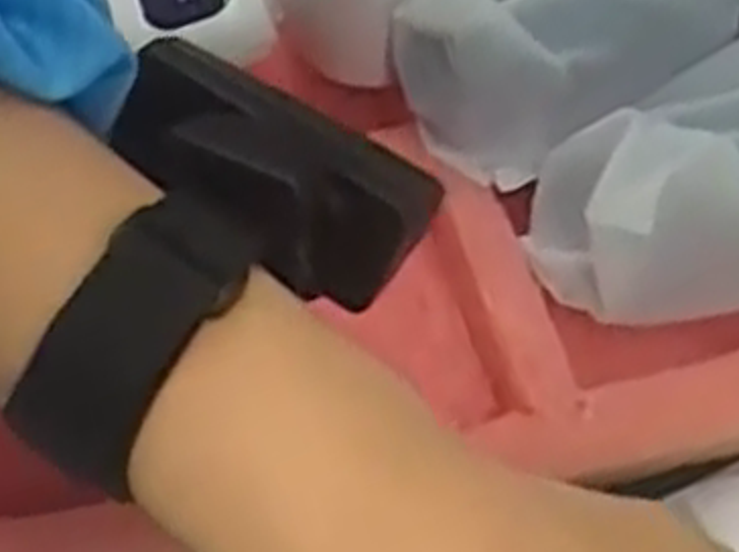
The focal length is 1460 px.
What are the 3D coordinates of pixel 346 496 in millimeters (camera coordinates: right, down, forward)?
(-4, 38, 257)

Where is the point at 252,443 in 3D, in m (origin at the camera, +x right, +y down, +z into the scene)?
(-0.021, 0.029, 0.256)

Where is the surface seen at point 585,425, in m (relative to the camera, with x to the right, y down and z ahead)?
(0.051, 0.036, 0.365)

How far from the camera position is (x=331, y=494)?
0.841 feet

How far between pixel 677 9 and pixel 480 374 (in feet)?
0.361

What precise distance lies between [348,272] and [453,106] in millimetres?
88

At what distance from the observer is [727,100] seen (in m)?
0.379

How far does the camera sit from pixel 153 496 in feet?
0.848

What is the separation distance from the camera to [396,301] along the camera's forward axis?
15.31 inches

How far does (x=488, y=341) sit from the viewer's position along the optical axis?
0.379m

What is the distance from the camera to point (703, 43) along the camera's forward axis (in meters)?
0.405

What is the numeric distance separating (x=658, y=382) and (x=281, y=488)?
14.7 cm

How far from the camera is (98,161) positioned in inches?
11.91

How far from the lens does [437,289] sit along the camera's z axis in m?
0.385

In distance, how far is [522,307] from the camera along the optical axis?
1.237 ft
